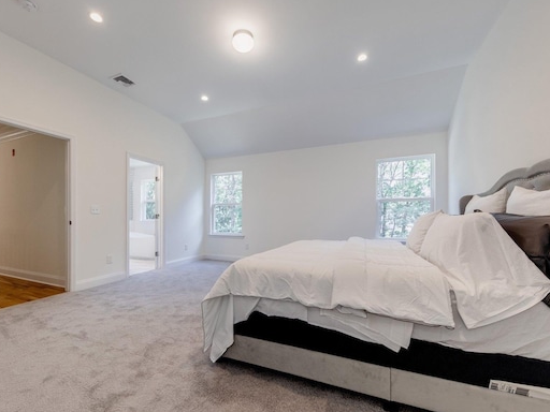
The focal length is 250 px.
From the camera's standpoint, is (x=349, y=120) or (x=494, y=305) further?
(x=349, y=120)

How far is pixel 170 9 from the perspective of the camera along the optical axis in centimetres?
226

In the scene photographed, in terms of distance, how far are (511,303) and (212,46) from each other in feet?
10.6

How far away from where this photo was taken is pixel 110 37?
2.58m

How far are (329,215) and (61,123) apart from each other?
14.3 ft

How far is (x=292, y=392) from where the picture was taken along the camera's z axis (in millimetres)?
1358

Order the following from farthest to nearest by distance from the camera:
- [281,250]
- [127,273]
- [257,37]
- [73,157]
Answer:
[127,273], [73,157], [257,37], [281,250]

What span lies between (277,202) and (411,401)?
423 centimetres

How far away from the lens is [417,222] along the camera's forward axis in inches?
96.8

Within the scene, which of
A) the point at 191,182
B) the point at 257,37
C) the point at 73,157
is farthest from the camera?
the point at 191,182

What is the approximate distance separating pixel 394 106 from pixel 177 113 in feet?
12.0

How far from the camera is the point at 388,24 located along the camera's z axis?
2.52 metres

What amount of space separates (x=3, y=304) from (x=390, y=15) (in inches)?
198

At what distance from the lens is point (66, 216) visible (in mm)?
3120

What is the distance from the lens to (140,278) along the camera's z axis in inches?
148

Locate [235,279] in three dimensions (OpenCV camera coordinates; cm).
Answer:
(-26, 47, 153)

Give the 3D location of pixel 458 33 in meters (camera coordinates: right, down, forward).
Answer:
(1.82, -1.73, 2.69)

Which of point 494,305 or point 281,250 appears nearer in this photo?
point 494,305

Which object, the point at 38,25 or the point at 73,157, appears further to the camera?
the point at 73,157

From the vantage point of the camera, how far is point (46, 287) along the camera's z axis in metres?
3.29

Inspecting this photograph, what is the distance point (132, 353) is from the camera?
1672 mm

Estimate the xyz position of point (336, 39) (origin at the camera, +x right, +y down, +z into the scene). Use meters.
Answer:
(0.63, -1.74, 2.70)

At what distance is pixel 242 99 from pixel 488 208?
3413 millimetres
